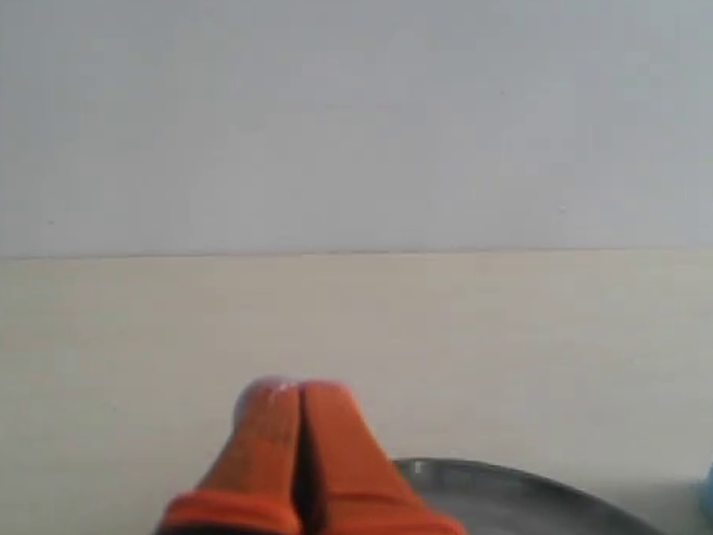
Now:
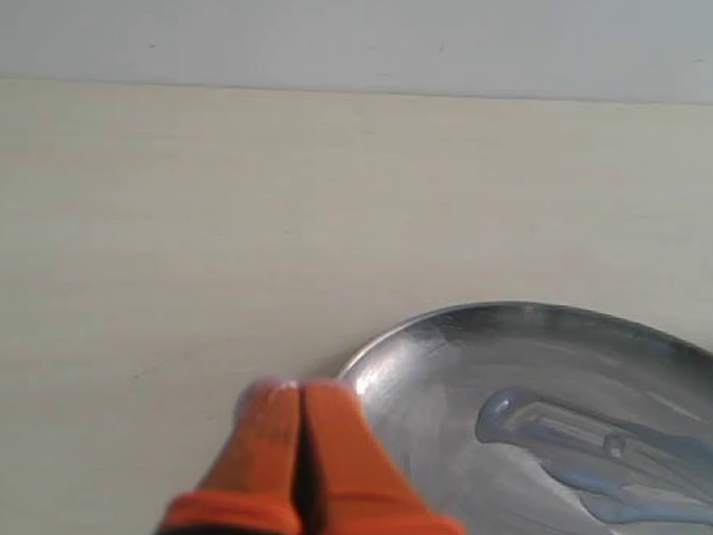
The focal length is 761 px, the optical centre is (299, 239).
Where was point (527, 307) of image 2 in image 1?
[416, 463]
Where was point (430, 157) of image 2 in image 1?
[325, 316]
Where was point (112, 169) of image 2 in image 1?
[8, 350]
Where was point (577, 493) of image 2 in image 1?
out of view
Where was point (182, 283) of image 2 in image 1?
[78, 466]
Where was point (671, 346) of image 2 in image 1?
[556, 492]
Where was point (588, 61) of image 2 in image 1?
[462, 218]
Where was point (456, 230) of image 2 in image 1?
[352, 388]
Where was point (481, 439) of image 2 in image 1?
out of view
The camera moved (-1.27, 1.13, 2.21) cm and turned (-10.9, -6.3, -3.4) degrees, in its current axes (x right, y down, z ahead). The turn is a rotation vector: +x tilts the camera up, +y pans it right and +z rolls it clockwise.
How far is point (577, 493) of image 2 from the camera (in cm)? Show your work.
Same point in image 1: out of view, so can't triangulate
Depth ≈ 33.8 cm
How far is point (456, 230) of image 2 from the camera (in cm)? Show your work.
Same point in image 1: (352, 388)
Lens distortion: small
Corrected for the turn = (352, 388) rotated by (10.9, 6.3, 3.4) degrees = (431, 248)
Disparity in x = 431 - 456 = -25 px
Pixels from centre = 431 - 299 = 132 px
Depth = (focal length · move right - pixels from centre · move ahead) / disparity = (761 · (-1.27) - 132 · 2.21) / (-25) = (-966.47 - 291.72) / (-25) = -1258.19 / (-25) = 50.3 cm
